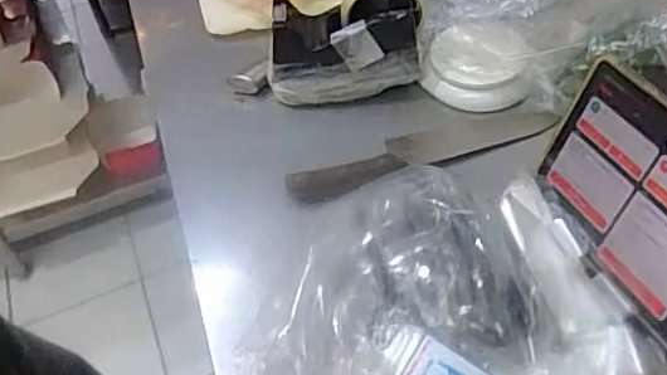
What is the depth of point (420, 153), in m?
0.714
